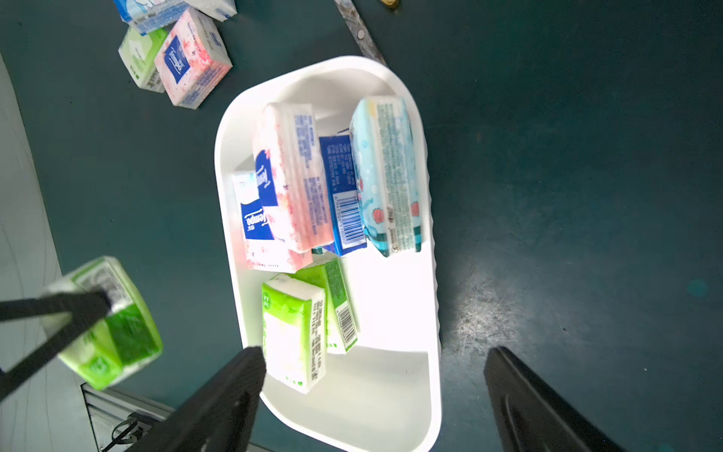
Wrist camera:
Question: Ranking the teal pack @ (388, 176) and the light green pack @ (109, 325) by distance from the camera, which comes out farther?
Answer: light green pack

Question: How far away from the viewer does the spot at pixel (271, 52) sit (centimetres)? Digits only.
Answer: 24.8

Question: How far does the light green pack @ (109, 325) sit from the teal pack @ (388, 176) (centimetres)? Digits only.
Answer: 21.4

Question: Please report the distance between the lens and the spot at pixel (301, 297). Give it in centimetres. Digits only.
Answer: 19.6

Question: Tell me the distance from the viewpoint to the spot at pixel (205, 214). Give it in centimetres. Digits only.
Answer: 31.8

